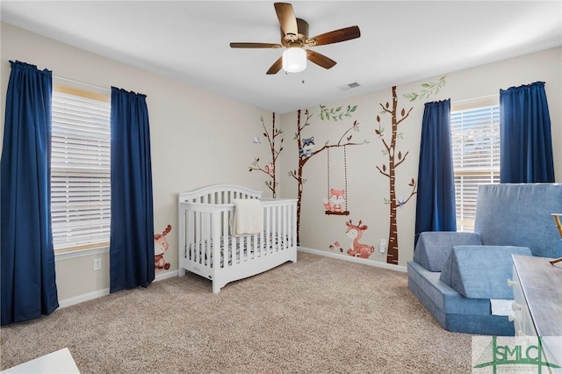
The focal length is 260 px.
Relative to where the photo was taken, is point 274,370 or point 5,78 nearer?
point 274,370

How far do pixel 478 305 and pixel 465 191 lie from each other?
146 centimetres

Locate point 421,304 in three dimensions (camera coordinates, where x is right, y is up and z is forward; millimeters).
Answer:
(1222, -1023, 2246)

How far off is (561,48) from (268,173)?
11.5ft

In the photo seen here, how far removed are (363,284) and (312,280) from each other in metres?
0.55

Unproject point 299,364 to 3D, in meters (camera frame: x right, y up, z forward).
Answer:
(0.11, -1.05, 1.51)

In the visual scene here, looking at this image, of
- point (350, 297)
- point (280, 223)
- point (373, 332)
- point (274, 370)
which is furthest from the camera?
point (280, 223)

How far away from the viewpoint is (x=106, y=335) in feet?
5.94

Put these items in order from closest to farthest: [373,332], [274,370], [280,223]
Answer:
[274,370], [373,332], [280,223]

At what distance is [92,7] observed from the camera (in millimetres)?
1785

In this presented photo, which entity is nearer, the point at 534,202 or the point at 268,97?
the point at 534,202

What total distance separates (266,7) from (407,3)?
963 millimetres

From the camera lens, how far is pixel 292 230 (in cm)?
355

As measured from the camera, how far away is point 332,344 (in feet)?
5.60

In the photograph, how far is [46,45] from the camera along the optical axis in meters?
2.16

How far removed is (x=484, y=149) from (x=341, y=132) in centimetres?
167

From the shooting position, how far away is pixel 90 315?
2088 millimetres

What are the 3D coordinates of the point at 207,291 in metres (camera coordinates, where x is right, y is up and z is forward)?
(-0.73, -1.04, 2.56)

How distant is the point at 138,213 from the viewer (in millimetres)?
2566

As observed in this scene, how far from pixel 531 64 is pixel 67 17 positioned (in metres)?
3.96

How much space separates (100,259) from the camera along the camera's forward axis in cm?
245

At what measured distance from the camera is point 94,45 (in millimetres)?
2273

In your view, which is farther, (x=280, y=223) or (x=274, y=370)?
(x=280, y=223)
